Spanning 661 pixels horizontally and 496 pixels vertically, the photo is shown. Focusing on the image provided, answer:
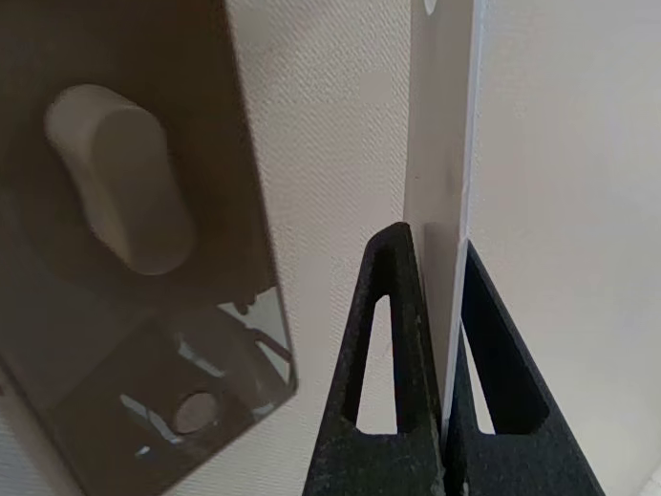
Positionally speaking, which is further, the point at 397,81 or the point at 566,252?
the point at 566,252

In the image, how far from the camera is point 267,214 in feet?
0.69

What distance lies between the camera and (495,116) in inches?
10.79

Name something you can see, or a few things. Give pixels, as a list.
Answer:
- sign [437, 112]
- thumb-turn [119, 177]

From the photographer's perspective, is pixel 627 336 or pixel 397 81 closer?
pixel 397 81

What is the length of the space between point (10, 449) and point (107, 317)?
58mm

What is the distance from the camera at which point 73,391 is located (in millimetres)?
172

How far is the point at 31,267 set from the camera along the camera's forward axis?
14.8 cm

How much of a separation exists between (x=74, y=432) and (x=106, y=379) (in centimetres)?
1.8

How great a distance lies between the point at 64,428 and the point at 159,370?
30 millimetres

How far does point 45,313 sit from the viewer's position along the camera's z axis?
0.512 ft

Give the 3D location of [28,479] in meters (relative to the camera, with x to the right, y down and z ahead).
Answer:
(-0.094, 0.072, 0.195)

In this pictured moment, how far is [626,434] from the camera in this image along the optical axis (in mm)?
748

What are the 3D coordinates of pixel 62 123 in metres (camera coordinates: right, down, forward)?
(-0.053, -0.025, 0.128)

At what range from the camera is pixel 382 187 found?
24.2 centimetres

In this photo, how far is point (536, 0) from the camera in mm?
261

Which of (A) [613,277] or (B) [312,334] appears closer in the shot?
(B) [312,334]

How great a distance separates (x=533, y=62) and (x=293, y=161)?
5.35 inches
